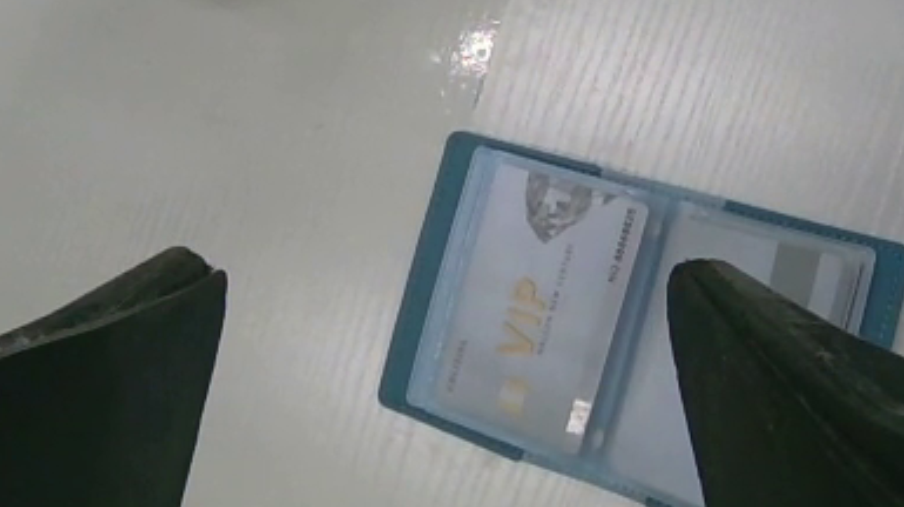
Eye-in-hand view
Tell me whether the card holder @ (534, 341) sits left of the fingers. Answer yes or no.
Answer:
No.
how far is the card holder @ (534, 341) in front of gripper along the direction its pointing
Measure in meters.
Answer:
Approx. 0.068 meters.
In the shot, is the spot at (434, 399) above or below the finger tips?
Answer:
Below.
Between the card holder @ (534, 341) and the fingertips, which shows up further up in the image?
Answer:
The fingertips.
